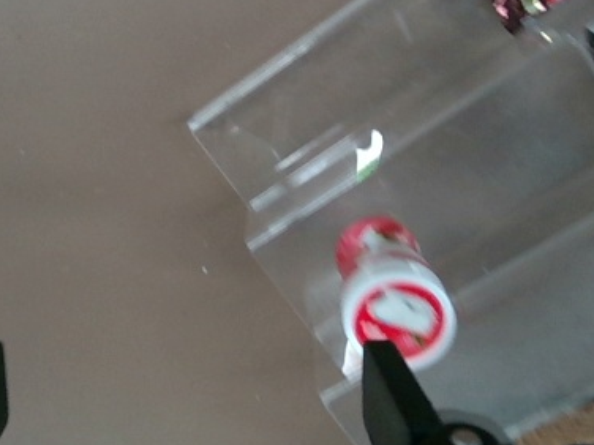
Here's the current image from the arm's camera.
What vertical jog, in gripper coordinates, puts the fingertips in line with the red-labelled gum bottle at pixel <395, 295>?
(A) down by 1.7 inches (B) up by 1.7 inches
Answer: (A)
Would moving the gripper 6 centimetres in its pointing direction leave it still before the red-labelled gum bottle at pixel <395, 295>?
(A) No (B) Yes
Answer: (B)
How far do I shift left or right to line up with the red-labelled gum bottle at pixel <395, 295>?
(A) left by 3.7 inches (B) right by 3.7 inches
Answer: (B)
